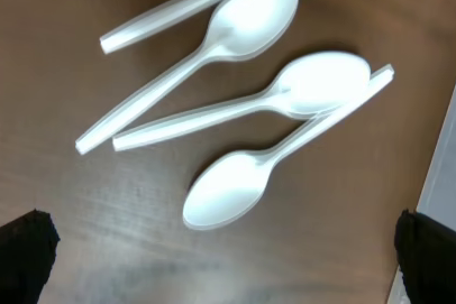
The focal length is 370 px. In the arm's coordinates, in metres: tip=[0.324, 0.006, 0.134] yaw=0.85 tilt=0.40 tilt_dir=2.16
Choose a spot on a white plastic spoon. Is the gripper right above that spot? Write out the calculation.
White plastic spoon: at (253, 17)
Going straight down, the gripper lands at: (195, 139)
Error right in the image ≈ 0.035 m
Error up in the image ≈ 0.079 m
Image right, in the arm's axes = (cos(yaw), sin(yaw)) = (cos(0.85), sin(0.85)) = (0.660, 0.751)
Image up, in the arm's axes = (-sin(yaw), cos(yaw)) = (-0.751, 0.660)
Move = error right * image right + error up * image up = 0.035 * (0.660, 0.751) + 0.079 * (-0.751, 0.660) = (-0.036, 0.078) m
New position = tip + move = (0.324, 0.006) + (-0.036, 0.078) = (0.288, 0.084) m
Distance to move = sqrt((-0.036)^2 + 0.078^2) = 0.086 m
Lined up (within 0.02 m)? 0.086 >= 0.02, so no
